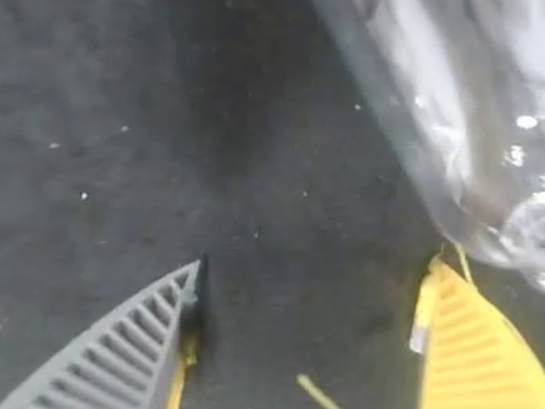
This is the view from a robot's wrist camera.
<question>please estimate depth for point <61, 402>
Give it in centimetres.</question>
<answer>It's about 9.1 centimetres away.</answer>
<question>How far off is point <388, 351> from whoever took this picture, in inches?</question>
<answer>It's 7.1 inches away.</answer>
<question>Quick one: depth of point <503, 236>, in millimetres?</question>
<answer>The depth is 157 millimetres.</answer>
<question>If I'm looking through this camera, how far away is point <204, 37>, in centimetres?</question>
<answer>It's about 11.7 centimetres away.</answer>
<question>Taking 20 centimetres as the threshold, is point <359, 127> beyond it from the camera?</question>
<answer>No</answer>
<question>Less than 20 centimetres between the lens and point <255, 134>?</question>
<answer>Yes</answer>
